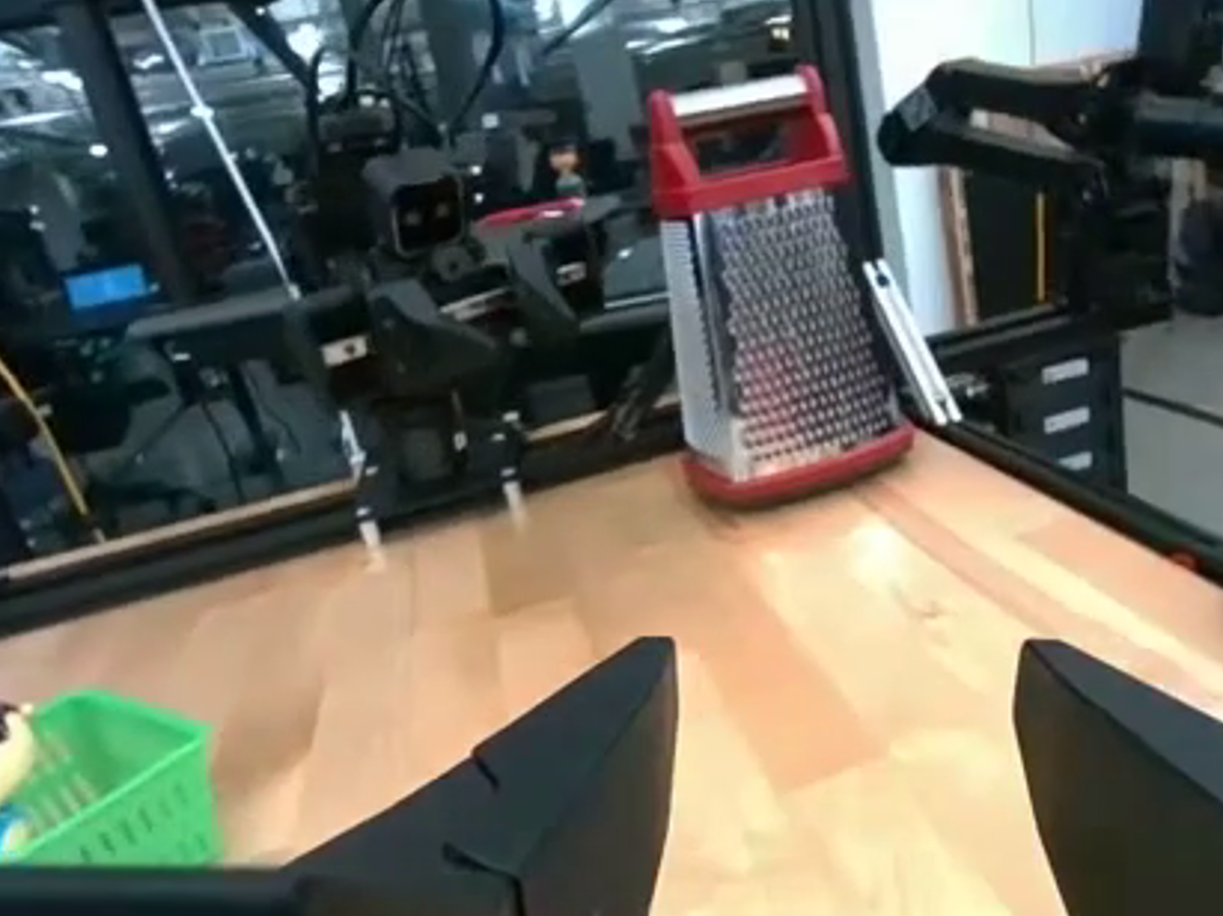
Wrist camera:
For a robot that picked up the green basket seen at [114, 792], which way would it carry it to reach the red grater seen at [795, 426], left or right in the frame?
right

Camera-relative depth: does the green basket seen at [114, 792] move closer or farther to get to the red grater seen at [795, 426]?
farther

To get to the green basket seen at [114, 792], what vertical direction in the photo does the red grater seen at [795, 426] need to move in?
down

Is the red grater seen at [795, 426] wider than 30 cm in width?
nope

